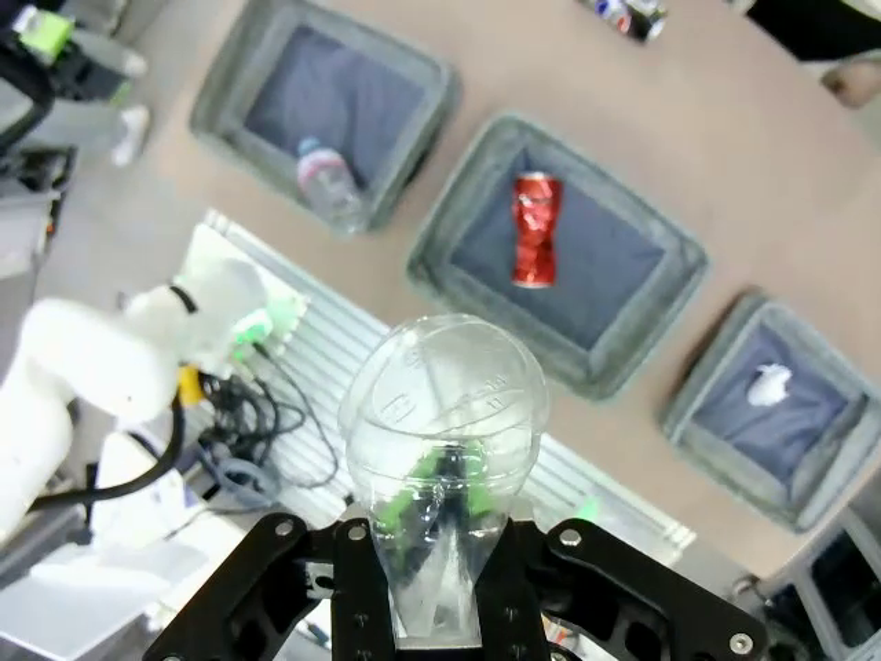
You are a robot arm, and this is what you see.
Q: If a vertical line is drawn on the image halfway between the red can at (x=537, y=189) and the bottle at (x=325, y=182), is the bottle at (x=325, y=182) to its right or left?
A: Left.
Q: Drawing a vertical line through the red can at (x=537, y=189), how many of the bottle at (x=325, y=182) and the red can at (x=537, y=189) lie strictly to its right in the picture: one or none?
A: None.
